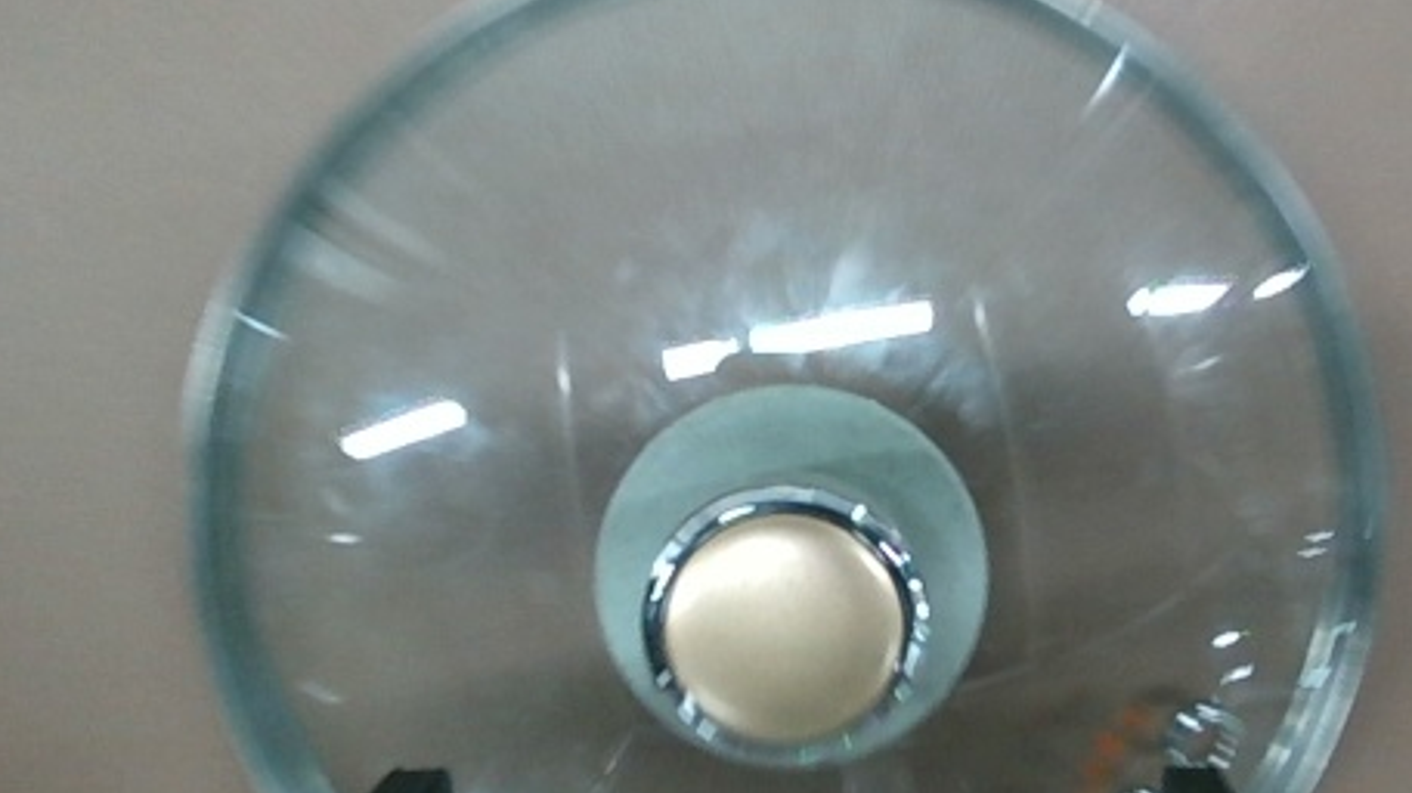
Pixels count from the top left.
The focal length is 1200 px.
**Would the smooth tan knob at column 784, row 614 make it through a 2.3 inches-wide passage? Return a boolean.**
true

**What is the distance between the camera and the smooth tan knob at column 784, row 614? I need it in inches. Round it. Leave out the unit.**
7

